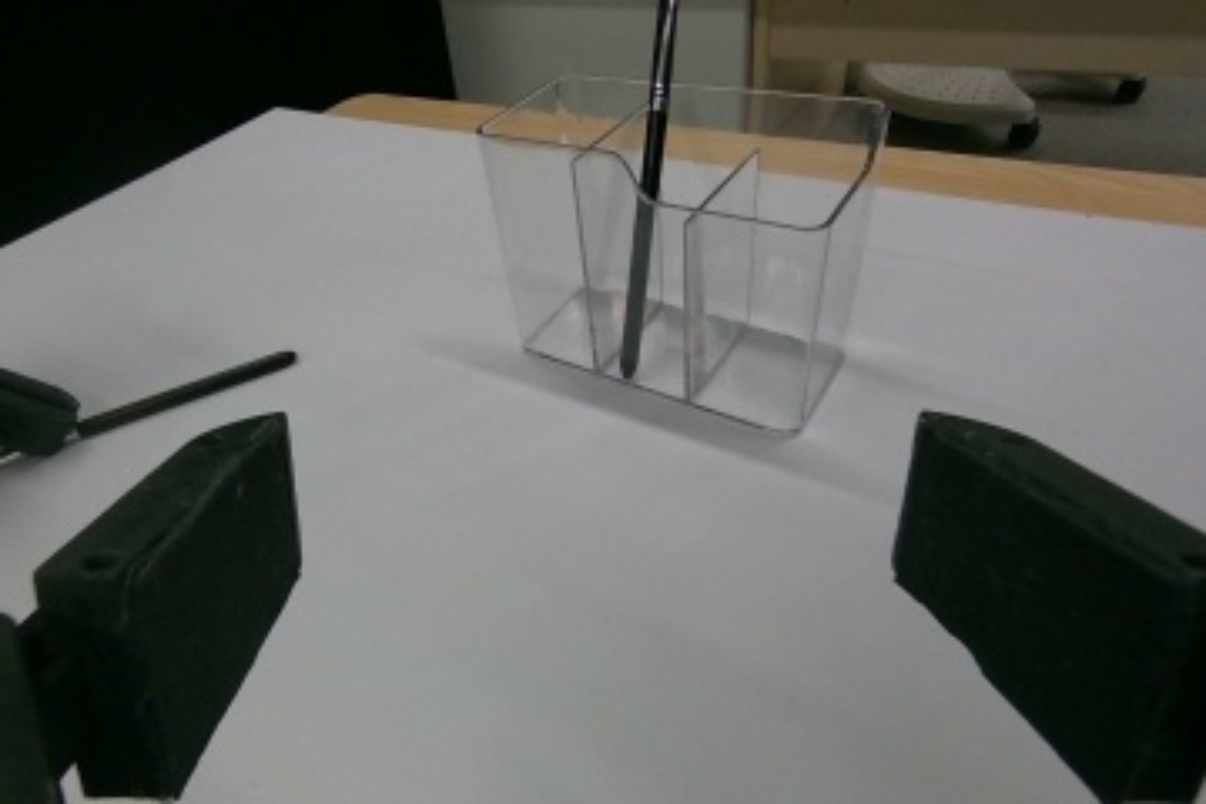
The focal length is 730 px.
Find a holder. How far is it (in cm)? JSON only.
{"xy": [748, 360], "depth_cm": 25.2}
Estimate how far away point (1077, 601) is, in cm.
7.1
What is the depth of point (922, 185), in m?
0.419
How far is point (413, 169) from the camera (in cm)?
50.4
